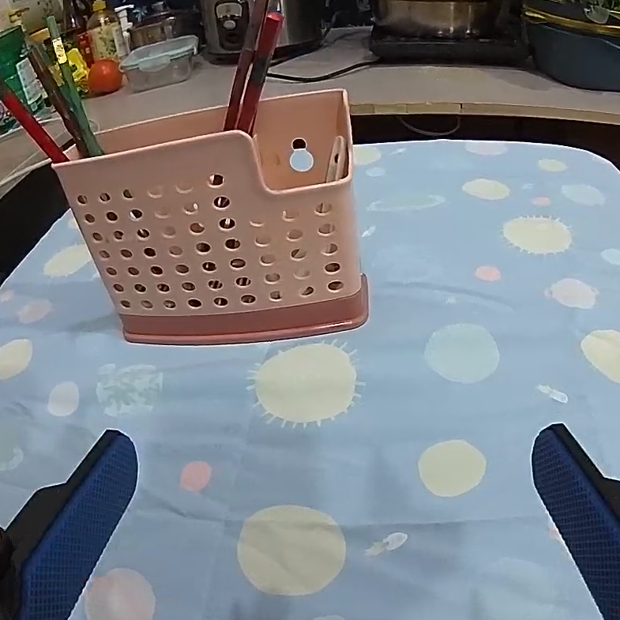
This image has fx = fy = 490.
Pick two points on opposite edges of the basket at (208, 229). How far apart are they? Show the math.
Real span ≈ 15.7 cm
Edge pixels: (198, 111), (231, 342)
Span in pixels = √((231 - 198)² + (342 - 111)²) = 233 px
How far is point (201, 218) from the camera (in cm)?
27.4
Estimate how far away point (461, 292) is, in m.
0.340
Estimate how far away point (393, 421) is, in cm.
26.6
